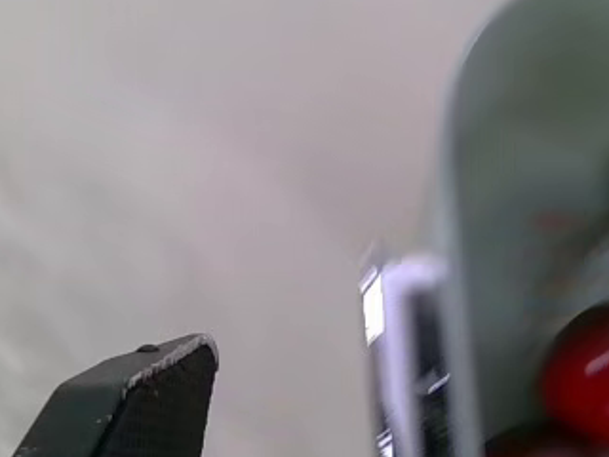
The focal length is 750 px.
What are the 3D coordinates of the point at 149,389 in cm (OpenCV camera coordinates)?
(-1.6, 1.6, 7.8)

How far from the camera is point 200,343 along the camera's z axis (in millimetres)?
101

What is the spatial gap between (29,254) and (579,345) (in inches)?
4.79

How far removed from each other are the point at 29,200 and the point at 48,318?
0.028m

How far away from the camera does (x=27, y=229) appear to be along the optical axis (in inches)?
6.99

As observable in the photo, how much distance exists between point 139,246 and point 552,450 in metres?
0.100

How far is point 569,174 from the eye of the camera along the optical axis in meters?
0.171

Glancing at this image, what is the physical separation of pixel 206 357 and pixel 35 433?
1.33 inches

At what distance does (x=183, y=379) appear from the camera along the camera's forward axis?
0.297 feet

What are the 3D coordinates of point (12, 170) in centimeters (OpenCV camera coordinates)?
(-6.6, -1.3, 18.2)

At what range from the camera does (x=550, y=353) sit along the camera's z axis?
15.7cm

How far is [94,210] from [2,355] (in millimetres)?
37

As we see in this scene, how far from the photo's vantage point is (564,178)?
0.171 meters

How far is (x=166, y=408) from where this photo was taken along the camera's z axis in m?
0.084

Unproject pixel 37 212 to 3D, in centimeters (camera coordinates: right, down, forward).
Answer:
(-6.0, -0.3, 17.9)

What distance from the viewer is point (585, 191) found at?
17.0 centimetres

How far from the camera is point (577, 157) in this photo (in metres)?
0.171
